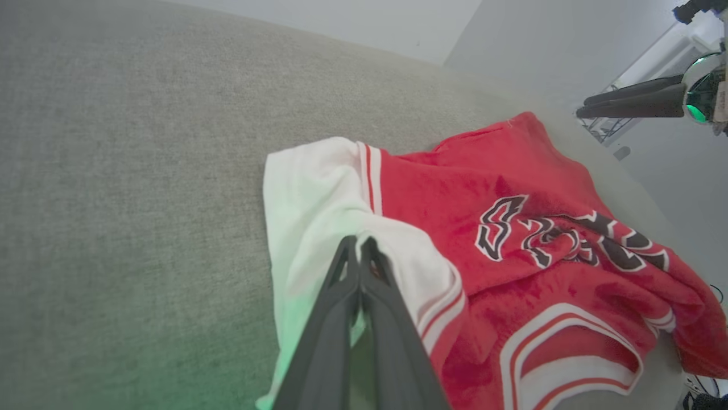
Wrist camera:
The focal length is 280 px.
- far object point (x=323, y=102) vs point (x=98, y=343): point (x=323, y=102)
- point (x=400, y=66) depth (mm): 294
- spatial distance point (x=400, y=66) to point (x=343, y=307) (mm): 281
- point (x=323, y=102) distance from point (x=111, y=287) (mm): 159
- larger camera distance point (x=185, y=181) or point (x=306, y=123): point (x=306, y=123)
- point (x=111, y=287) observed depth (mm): 100
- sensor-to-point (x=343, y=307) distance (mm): 69
